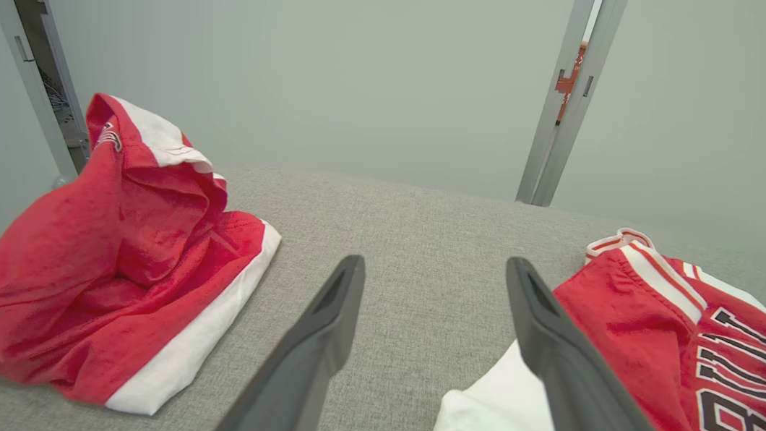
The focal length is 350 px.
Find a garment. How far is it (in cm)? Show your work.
Pixel: (105, 293)
Edge pixels: (35, 383), (204, 156)
Apparent size = √((204 − 35)² + (383 − 156)²) = 283 px
Actual size ≈ 15.0 cm
Distance = focal length × actual size / apparent size = 350 × 15.0 / 283 = 18.6 cm
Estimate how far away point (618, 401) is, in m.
0.06
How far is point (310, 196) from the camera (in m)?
0.38
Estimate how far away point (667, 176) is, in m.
0.69
